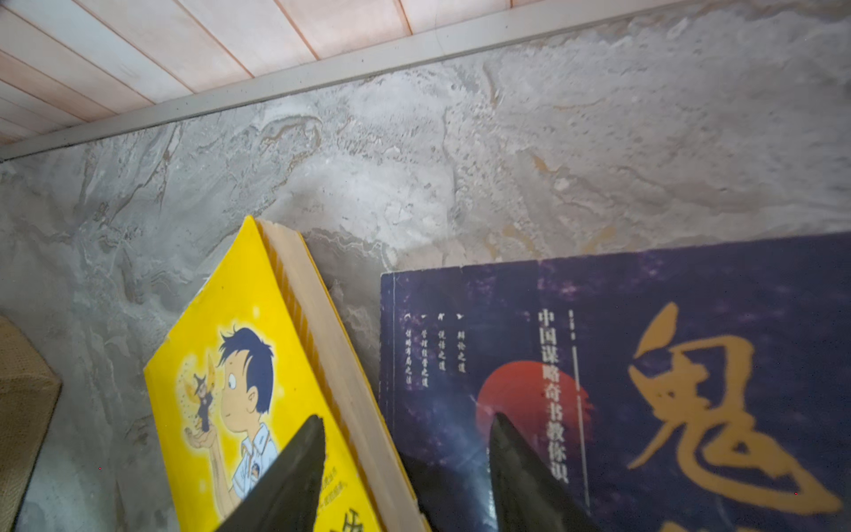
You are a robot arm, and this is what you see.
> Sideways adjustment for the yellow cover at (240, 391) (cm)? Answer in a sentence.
The lateral shift required before the jaws line up with the yellow cover at (240, 391) is 8.3 centimeters to the left.
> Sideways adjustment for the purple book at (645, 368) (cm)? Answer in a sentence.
The lateral shift required before the jaws line up with the purple book at (645, 368) is 7.0 centimeters to the right.
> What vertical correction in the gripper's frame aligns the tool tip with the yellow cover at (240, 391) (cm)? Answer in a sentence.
For the arm to point straight at the yellow cover at (240, 391), its up/down shift in gripper coordinates is 2.9 centimeters down.
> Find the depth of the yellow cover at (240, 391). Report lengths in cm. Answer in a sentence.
The camera sees the yellow cover at (240, 391) at a depth of 14.5 centimeters.
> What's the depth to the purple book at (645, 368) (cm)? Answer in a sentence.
Relative to the camera, the purple book at (645, 368) sits at a depth of 8.9 centimeters.
